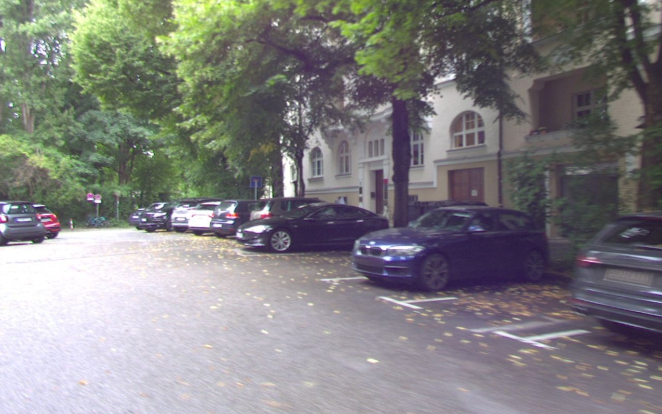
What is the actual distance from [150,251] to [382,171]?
17.4 metres

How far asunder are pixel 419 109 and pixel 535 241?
10418 mm

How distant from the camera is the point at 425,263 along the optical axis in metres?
8.28

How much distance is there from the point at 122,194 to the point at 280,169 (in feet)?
73.8

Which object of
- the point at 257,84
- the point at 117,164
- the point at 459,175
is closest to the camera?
the point at 257,84

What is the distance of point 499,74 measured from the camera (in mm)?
14449

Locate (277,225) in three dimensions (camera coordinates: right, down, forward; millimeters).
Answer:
(-1482, 502, 14771)

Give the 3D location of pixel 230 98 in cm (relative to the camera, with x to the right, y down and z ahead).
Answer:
(-259, -273, 1365)

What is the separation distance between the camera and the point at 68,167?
132 ft

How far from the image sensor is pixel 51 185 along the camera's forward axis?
131 feet

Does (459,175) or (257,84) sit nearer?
(257,84)

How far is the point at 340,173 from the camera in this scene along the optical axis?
34.0m

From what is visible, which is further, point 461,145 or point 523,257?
point 461,145

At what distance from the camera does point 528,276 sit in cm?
972

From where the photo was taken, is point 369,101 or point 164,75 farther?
point 164,75

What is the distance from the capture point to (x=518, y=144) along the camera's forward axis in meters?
19.8

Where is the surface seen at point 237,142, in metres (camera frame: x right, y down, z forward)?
(-3.07, -2.10, 17.47)

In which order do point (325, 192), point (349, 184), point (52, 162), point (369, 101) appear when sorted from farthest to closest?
1. point (52, 162)
2. point (325, 192)
3. point (349, 184)
4. point (369, 101)

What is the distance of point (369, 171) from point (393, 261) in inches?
886

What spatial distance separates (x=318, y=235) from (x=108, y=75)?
13255 mm

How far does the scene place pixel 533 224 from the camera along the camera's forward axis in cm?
1002

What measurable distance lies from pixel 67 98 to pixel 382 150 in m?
31.3

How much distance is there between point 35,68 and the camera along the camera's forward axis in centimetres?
4292
